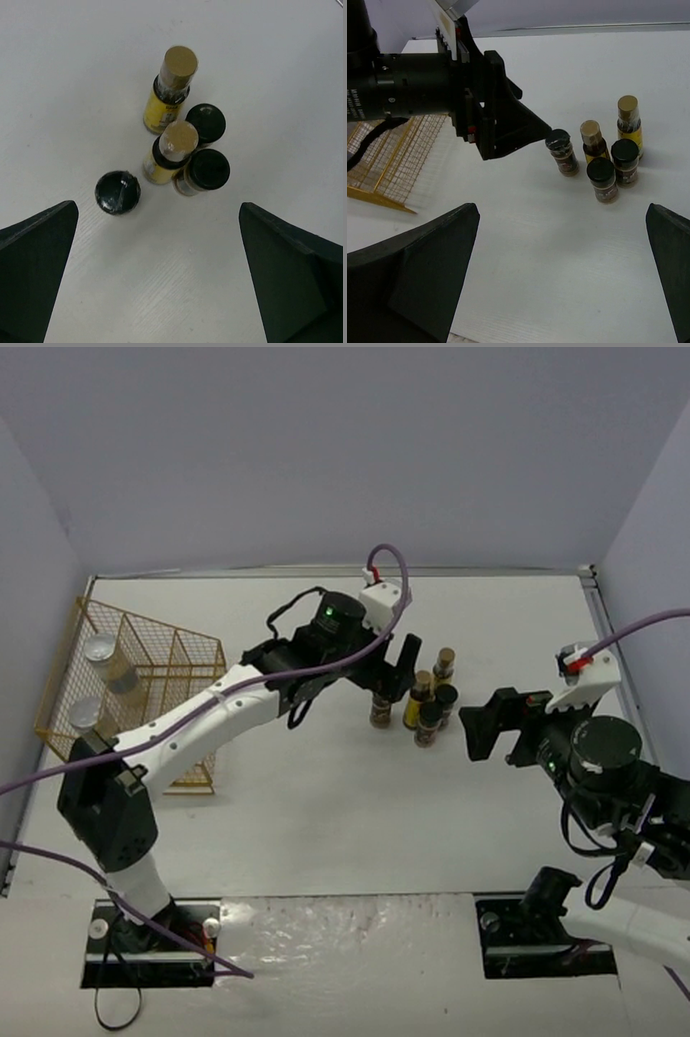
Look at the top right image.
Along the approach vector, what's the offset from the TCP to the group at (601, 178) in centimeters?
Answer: 17.6 centimeters
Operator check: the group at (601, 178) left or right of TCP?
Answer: right
